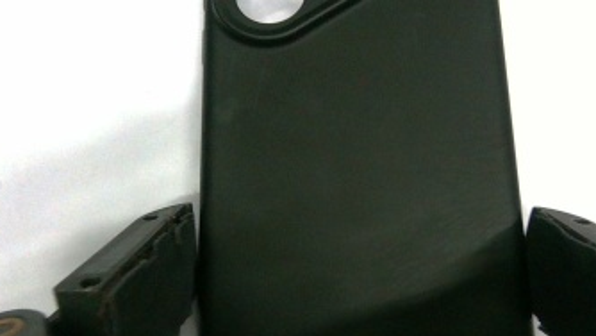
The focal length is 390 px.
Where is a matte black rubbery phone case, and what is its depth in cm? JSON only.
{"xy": [366, 333], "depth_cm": 8.9}
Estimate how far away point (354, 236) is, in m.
0.091
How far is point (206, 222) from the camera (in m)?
0.096
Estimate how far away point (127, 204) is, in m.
0.119
